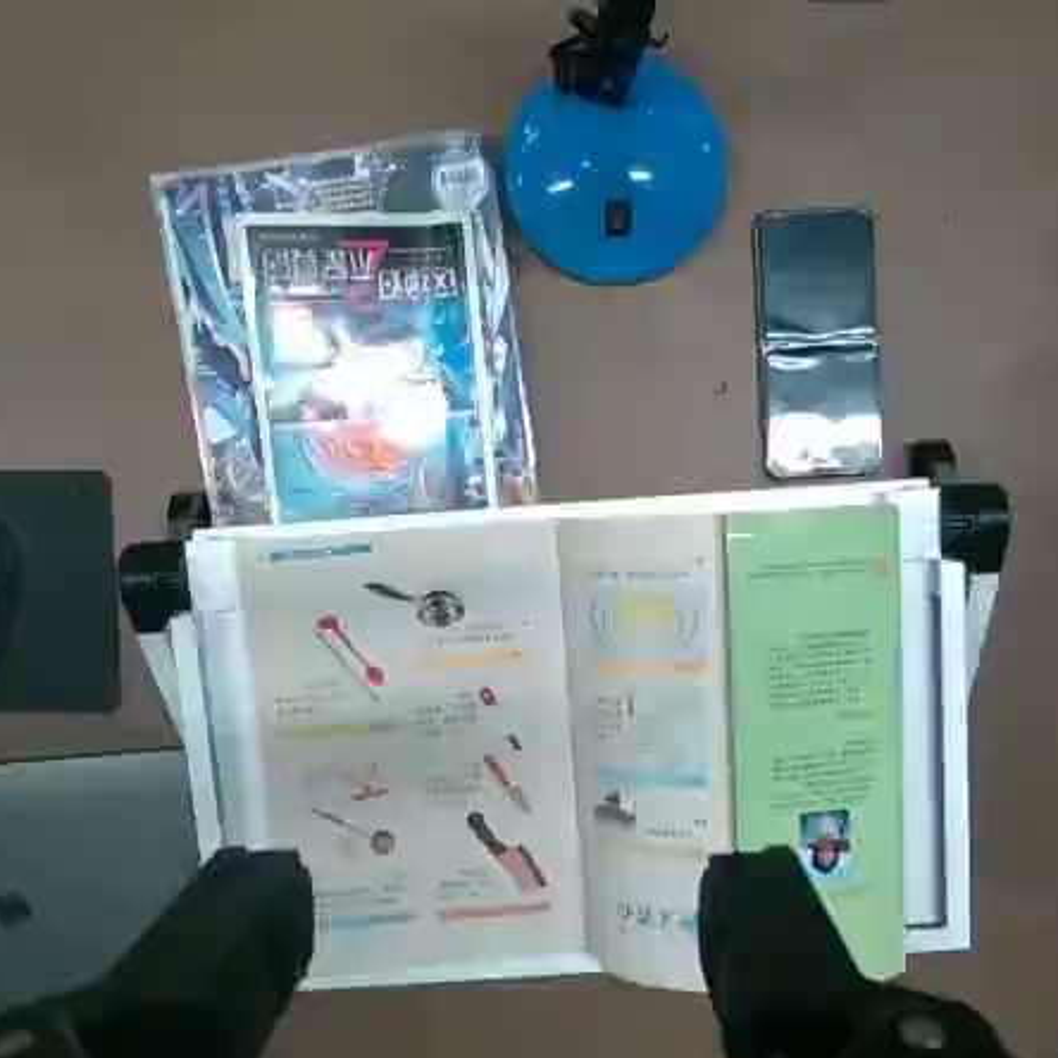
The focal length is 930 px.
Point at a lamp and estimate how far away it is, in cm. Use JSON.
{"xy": [615, 165], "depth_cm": 56.9}
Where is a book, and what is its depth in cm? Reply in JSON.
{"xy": [649, 716], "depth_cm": 45.6}
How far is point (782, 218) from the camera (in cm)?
57.6
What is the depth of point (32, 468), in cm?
60.1
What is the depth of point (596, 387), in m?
0.593
